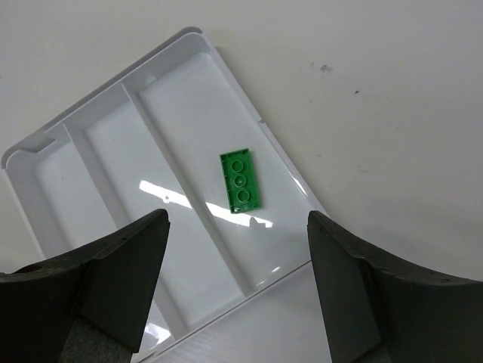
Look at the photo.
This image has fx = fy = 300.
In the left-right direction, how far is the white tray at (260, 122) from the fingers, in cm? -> For the white tray at (260, 122): 1.7 cm right.
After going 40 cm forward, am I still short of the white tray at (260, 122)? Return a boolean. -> False
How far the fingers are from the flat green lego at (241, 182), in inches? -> I'd put it at 6.5 in.
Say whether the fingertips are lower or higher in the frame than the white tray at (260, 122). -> The fingertips are lower in the frame.
